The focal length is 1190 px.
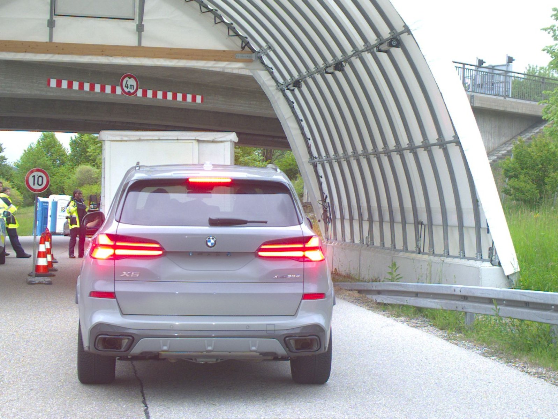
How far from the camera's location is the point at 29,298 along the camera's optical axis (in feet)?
55.7

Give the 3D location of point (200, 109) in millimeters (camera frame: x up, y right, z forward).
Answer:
(3909, -3103, 47106)

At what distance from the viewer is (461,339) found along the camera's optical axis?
13.1 m

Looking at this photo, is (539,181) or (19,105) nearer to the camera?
(539,181)

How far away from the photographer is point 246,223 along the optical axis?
28.9 ft

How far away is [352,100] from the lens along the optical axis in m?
22.8

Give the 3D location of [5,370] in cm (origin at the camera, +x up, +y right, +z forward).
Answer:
(-136, -233, 1016)

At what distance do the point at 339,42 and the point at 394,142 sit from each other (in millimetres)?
2092

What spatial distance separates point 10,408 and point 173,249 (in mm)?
1594

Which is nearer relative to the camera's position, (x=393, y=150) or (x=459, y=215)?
(x=459, y=215)

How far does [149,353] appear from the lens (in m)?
8.43

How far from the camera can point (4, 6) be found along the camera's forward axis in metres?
25.4

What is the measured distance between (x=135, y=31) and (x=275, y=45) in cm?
310

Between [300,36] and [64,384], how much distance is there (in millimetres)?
14910

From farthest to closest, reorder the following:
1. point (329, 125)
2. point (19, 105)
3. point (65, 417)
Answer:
1. point (19, 105)
2. point (329, 125)
3. point (65, 417)

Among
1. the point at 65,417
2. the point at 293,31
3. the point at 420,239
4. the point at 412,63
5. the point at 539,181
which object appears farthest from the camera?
the point at 539,181

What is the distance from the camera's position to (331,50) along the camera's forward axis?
22.2 m

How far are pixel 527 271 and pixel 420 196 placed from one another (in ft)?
13.3

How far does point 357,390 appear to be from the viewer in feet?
31.3

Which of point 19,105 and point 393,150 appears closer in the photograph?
point 393,150

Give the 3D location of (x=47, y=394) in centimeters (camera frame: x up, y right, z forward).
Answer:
(-137, -173, 895)

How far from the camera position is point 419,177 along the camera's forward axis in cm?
2044

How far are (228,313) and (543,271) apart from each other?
9.80 metres
